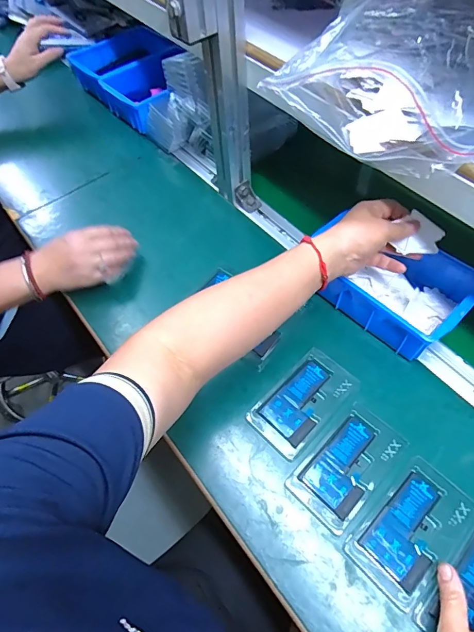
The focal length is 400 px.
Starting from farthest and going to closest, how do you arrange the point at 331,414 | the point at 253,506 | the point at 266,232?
the point at 266,232
the point at 331,414
the point at 253,506

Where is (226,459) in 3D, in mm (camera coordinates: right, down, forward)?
(-11, 161, 452)

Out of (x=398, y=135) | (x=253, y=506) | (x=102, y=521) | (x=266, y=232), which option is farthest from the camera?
(x=266, y=232)

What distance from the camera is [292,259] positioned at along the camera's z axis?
0.423 m

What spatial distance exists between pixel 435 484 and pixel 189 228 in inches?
19.43

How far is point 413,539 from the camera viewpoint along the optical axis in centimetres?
39.9

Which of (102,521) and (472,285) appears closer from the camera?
(102,521)

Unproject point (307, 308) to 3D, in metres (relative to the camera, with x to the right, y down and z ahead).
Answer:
(0.095, -0.011, 0.543)

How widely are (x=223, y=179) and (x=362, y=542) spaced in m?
0.513

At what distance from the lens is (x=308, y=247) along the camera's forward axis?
0.434 m

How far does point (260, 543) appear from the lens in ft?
1.338

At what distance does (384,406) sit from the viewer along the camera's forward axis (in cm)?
46.9

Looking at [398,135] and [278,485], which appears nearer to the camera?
[398,135]

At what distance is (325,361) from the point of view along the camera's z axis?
0.505 meters

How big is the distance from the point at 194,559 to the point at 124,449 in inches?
13.10

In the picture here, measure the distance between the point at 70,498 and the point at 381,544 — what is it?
31.4 cm

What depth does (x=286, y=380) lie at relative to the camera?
0.494m

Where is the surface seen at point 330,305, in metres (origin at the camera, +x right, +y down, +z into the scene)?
(0.126, -0.014, 0.546)

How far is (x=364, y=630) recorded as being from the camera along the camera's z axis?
0.367m

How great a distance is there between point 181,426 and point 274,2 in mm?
549

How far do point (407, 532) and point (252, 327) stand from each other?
10.07 inches

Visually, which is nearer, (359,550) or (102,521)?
(102,521)

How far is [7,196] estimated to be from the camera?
2.283 feet
